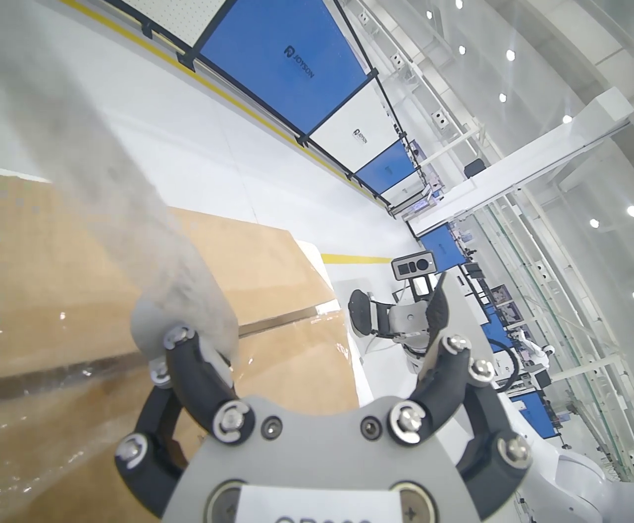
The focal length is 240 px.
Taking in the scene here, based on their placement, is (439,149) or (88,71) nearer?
(88,71)

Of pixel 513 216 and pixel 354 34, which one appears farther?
pixel 513 216

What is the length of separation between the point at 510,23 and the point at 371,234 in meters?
4.744

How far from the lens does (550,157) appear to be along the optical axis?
12.387 feet

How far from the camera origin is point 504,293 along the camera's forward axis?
5.868m

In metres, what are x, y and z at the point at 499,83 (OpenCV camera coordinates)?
(3.728, -3.790, 4.704)

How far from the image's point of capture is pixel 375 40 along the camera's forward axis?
447.4 centimetres

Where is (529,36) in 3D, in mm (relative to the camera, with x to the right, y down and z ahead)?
(3605, -3950, 3595)

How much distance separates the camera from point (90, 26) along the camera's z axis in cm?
110.7

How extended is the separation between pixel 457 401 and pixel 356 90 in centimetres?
310.3

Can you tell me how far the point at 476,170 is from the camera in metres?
4.989

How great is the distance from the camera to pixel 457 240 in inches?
225.61

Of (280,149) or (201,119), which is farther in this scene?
(280,149)

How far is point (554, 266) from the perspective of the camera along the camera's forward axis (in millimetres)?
4989

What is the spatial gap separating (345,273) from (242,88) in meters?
1.939

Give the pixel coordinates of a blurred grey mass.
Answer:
(148, 237)

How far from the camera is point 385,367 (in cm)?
209.1

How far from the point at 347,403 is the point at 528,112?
677.5cm
